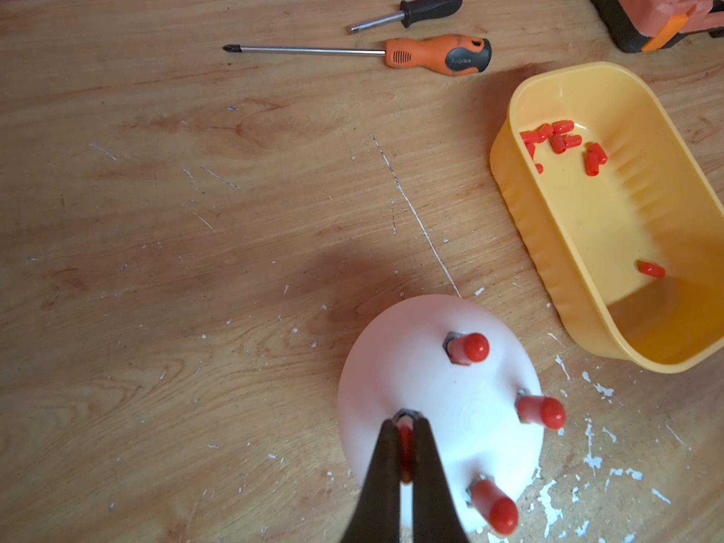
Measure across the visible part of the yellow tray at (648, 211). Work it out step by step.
Physical size ≈ 17.1 cm
Opposite edges: (535, 265), (700, 170)
Size in pixels = sqrt((700 - 535)^2 + (265 - 170)^2) = 190 px
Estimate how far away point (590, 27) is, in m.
0.40
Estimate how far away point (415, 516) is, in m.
0.06
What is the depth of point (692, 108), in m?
0.40
